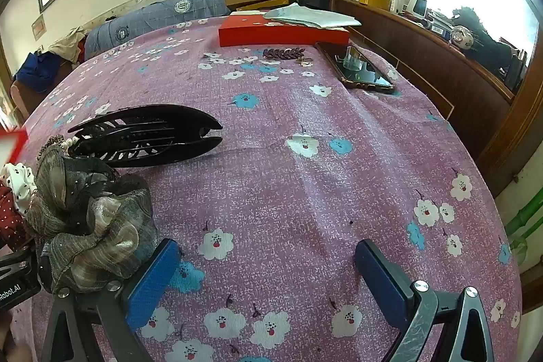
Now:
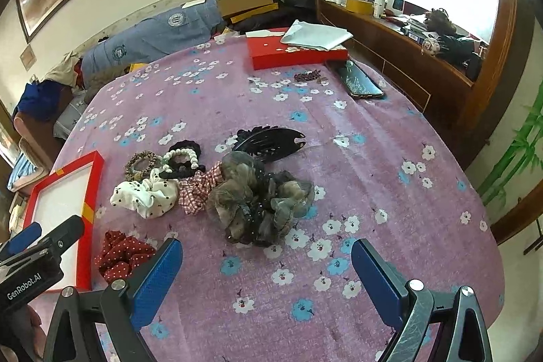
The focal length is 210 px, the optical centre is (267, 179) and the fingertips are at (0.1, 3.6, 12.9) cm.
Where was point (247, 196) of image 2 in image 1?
[53, 222]
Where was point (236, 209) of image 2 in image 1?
[41, 241]
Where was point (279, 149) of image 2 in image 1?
[169, 146]
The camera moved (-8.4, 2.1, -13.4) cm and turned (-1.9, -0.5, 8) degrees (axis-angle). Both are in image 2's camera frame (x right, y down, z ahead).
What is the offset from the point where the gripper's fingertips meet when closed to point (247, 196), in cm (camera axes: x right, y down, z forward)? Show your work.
Same point in image 1: (53, 222)
Lens distortion: too large to triangulate
Estimated depth ~ 20.0 cm
Right of the camera = (x - centre x) * depth / focal length = (247 - 267) * 20.0 / 210 = -1.9 cm
Down from the camera = (y - centre y) * depth / focal length = (196 - 179) * 20.0 / 210 = 1.6 cm
From the fingertips = (right, down, depth) - fingertips = (-1.9, 1.6, 20.0) - (0.1, 3.6, 12.9) = (-2.0, -2.0, 7.1) cm
Would the fingertips close on that exact spot? no
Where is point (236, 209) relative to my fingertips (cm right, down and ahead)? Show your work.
Same point in image 1: (41, 241)
Lens distortion: too large to triangulate
Estimated depth ~ 19.5 cm
Right of the camera = (x - centre x) * depth / focal length = (236 - 267) * 19.5 / 210 = -2.9 cm
Down from the camera = (y - centre y) * depth / focal length = (209 - 179) * 19.5 / 210 = 2.8 cm
From the fingertips = (right, down, depth) - fingertips = (-2.9, 2.8, 19.5) - (0.1, 3.6, 12.9) = (-3.0, -0.8, 6.6) cm
Would the fingertips close on that exact spot? no
